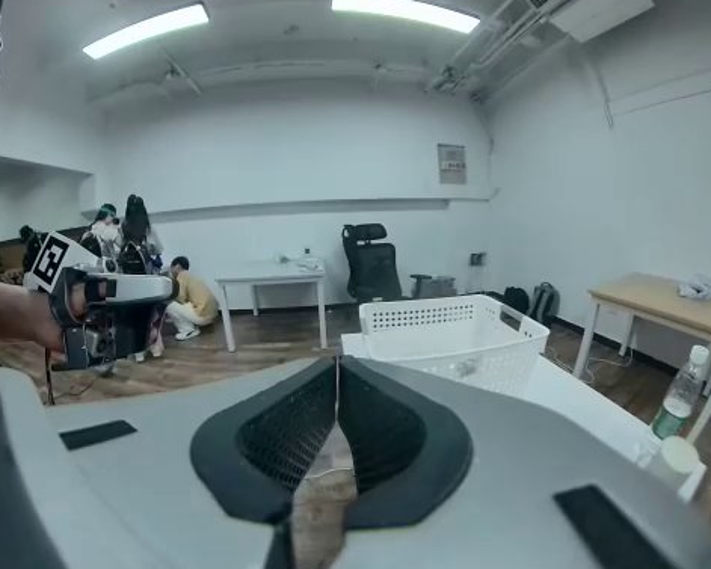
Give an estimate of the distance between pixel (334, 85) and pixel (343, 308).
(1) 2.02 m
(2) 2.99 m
(2) 2.99 m
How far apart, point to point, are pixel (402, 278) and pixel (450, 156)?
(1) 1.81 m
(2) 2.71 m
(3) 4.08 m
(1) 1.81 m
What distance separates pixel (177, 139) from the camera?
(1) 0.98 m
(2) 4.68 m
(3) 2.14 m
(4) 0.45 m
(3) 2.14 m
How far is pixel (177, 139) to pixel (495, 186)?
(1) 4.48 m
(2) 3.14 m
(1) 4.48 m
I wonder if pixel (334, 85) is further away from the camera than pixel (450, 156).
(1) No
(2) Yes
(1) No
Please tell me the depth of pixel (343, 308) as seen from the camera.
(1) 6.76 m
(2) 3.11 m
(2) 3.11 m
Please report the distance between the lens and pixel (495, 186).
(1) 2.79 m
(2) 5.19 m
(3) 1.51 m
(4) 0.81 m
(1) 2.79 m
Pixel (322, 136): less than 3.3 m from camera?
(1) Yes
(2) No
(1) Yes
